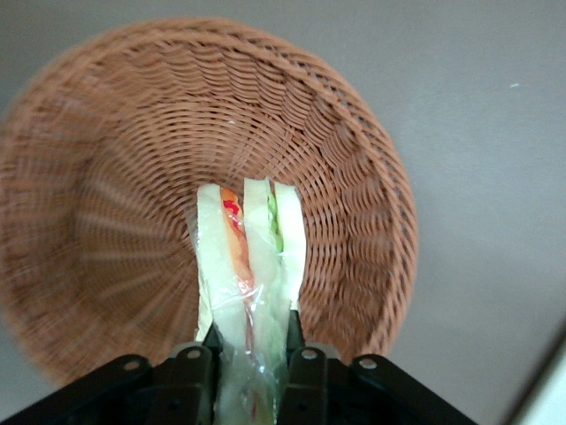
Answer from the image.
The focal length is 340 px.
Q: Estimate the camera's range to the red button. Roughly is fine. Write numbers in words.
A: no red button visible
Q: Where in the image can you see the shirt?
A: not found
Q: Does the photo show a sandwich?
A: yes
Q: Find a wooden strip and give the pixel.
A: no wooden strip in view
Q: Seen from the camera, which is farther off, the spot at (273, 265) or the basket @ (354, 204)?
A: the basket @ (354, 204)
